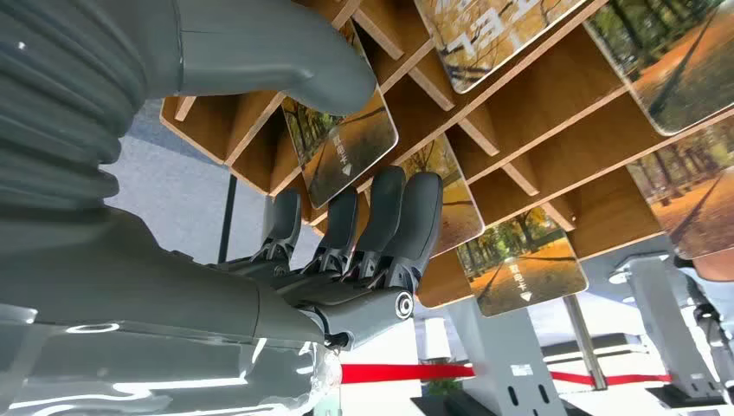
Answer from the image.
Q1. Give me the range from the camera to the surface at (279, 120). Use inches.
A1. The depth is 9.2 inches.

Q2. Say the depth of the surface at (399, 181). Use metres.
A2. It's roughly 0.170 metres from the lens.

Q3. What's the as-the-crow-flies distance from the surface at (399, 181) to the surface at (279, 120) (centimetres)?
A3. Best guess: 10.0 centimetres.

